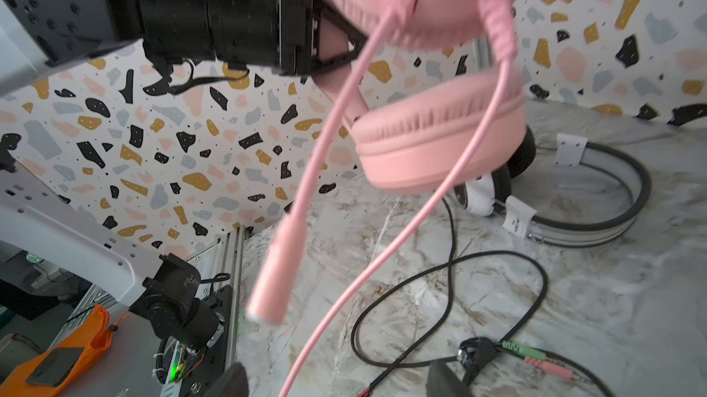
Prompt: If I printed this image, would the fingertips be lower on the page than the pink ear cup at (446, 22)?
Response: Yes

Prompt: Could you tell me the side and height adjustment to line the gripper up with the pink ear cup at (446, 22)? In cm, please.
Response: Right 4.6 centimetres, then up 10.3 centimetres

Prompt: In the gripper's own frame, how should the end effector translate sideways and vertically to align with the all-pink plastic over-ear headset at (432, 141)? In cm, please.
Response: Right 4.9 centimetres, then up 5.8 centimetres

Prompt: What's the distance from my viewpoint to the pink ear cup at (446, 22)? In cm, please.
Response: 11.2 centimetres

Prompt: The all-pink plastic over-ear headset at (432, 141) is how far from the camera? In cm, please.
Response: 13.8 centimetres

